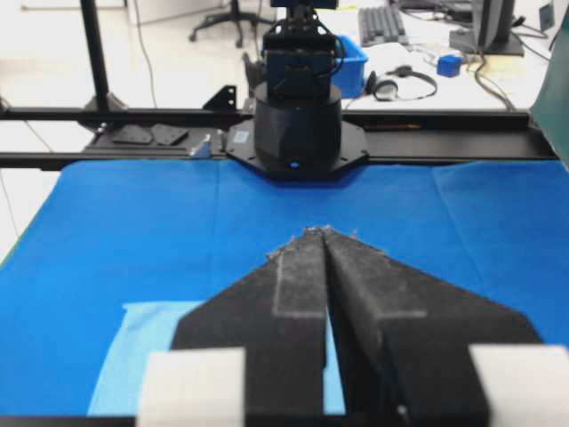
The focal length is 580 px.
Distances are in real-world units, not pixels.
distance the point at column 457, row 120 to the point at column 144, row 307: 51 cm
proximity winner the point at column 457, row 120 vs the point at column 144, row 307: The point at column 144, row 307
